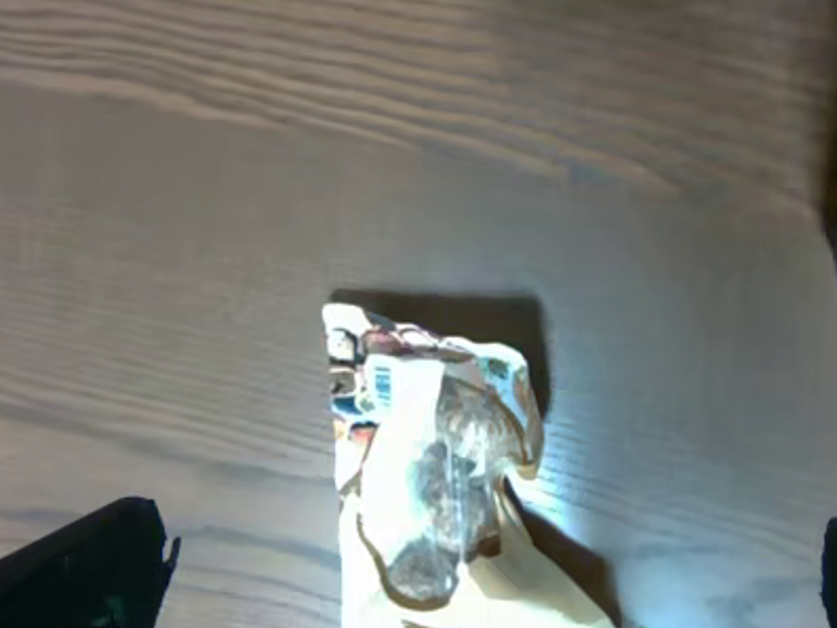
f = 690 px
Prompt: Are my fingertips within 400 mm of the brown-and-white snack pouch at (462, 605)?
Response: yep

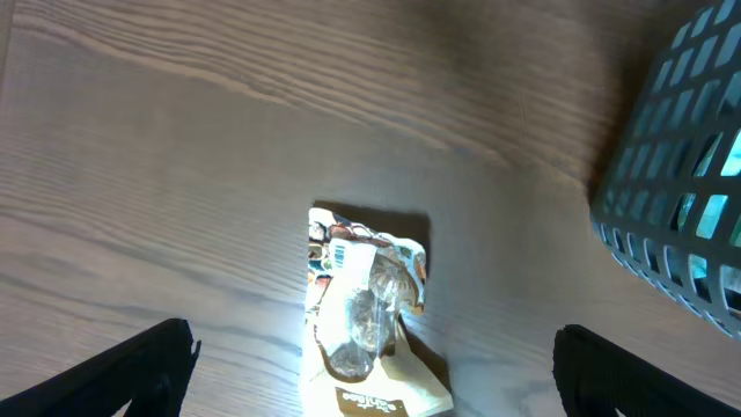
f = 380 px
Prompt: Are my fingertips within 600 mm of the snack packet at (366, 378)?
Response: yep

